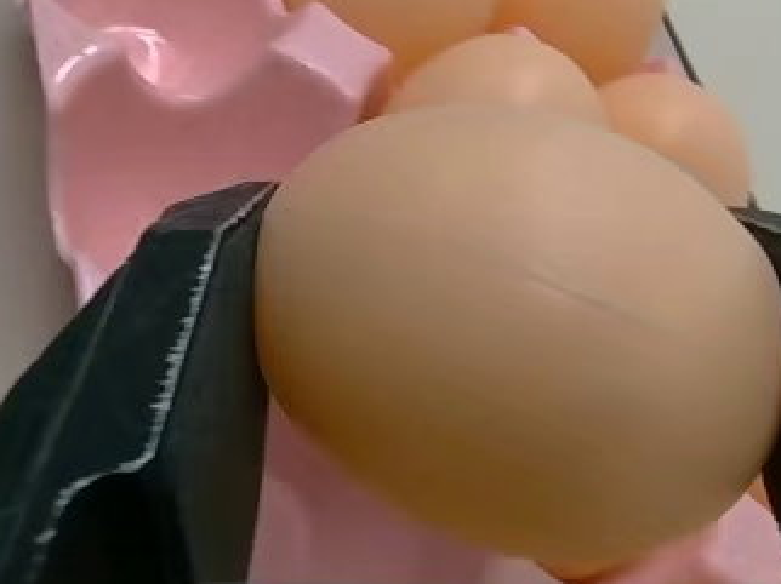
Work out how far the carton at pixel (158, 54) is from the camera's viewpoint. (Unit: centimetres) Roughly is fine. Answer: Approximately 17 centimetres
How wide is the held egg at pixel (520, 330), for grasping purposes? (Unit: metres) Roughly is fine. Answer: Approximately 0.05 metres
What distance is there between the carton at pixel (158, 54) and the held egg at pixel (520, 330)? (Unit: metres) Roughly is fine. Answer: Approximately 0.12 metres
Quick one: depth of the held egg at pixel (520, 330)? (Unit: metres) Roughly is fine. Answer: Approximately 0.07 metres
